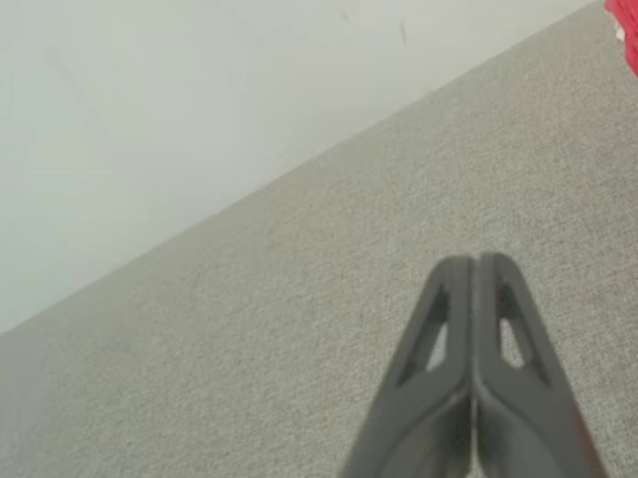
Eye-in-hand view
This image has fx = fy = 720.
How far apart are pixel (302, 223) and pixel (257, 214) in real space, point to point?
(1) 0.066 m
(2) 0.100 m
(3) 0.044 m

1

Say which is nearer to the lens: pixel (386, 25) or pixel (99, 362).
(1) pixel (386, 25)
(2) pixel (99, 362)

2

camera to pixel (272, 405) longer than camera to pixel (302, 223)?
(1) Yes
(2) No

2

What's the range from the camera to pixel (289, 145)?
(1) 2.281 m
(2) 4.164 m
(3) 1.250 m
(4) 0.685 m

4

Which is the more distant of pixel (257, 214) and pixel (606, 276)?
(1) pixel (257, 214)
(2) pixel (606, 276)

1

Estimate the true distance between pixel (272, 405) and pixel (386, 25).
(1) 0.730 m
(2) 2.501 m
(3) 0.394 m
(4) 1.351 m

3

